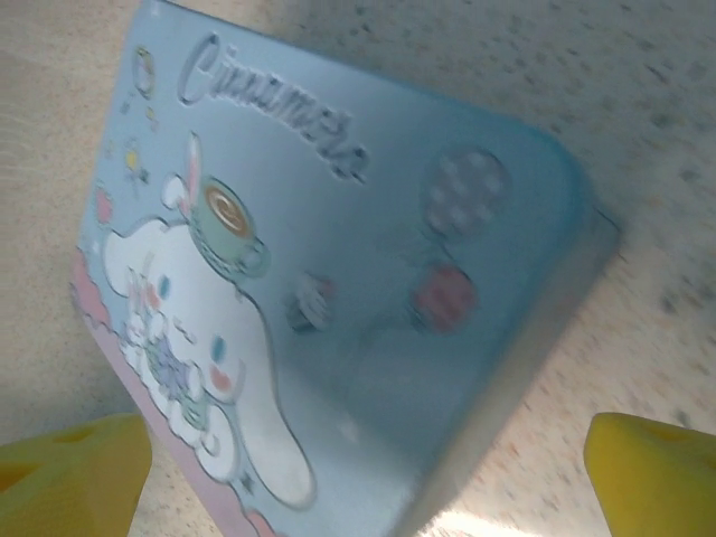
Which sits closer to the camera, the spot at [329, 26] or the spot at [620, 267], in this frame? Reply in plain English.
The spot at [620, 267] is nearer the lens.
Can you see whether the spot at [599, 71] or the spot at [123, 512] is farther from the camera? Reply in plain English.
The spot at [599, 71] is more distant.
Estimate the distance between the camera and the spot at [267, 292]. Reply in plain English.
Approximately 4.4 inches.
